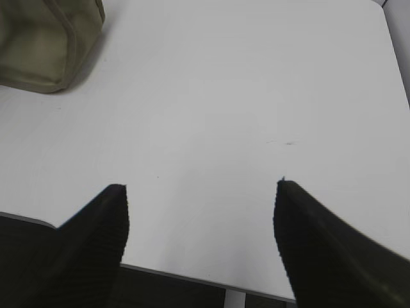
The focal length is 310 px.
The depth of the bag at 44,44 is 15.2 in.
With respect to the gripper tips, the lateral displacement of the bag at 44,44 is 7.4 in to the left.
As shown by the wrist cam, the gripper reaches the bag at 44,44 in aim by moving up.
